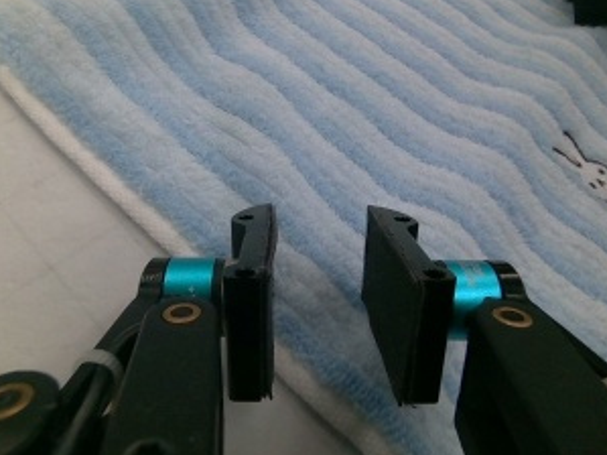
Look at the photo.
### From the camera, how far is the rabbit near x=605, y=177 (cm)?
16.4 cm

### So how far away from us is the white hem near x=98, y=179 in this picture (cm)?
11.6 cm

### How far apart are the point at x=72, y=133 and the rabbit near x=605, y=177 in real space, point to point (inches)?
7.1 in

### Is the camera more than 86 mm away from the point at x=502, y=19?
yes

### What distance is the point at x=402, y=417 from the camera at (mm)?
104 mm

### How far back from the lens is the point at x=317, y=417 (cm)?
10.1 cm

